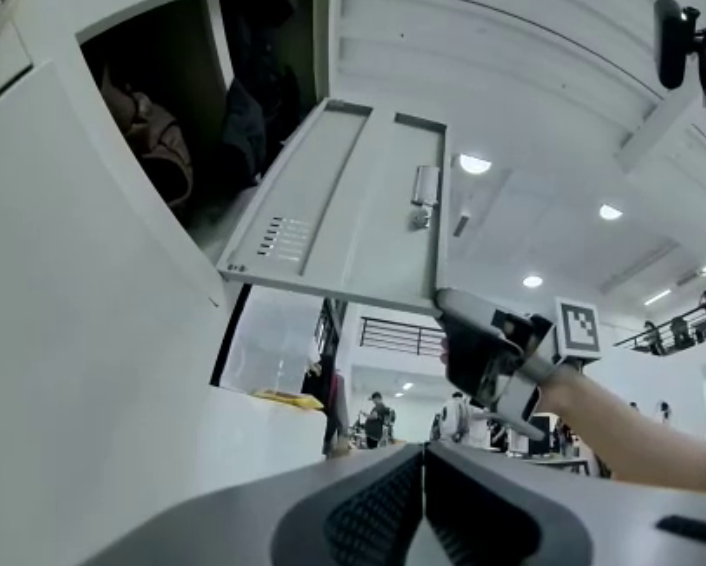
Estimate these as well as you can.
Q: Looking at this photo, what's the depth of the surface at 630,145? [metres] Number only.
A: 0.955
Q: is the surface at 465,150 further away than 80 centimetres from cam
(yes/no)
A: Yes.
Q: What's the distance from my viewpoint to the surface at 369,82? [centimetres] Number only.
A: 127.4
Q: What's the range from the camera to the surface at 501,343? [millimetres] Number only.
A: 234
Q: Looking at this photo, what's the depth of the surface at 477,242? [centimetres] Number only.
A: 475.6
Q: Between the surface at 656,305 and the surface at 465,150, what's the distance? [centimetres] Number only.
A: 721.6
